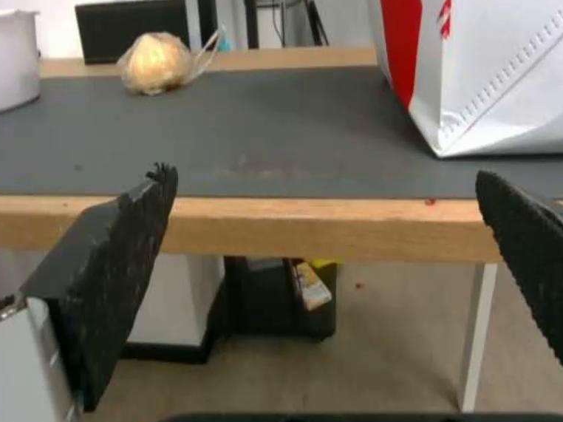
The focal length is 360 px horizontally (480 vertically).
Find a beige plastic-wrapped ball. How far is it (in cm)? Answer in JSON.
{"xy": [156, 65], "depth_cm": 49.9}
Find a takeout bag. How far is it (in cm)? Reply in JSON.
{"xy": [510, 21], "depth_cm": 25.6}
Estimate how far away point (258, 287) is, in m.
1.390
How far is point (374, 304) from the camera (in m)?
1.356
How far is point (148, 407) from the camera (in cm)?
108.1
